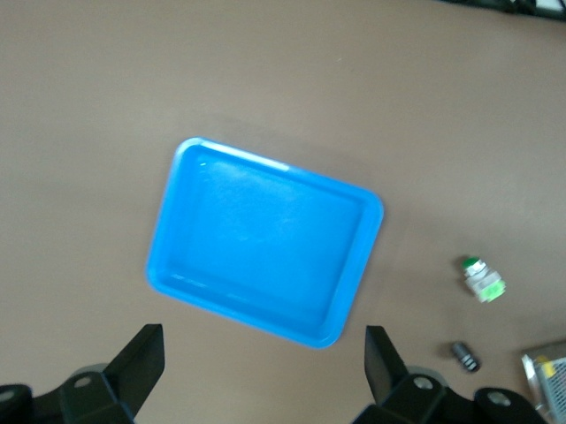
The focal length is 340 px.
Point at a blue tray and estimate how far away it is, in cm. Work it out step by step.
Location: (263, 240)
Opposite edges: (161, 209), (361, 275)
Span in the image = sqrt((361 - 161)^2 + (275 - 209)^2) = 211 px
Real span: about 33.1 cm
Distance = focal length * real span / span in the image = 340 * 33.1 / 211 = 53.3 cm
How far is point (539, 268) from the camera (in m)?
0.520
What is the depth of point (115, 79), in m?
0.562
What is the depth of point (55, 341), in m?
0.627
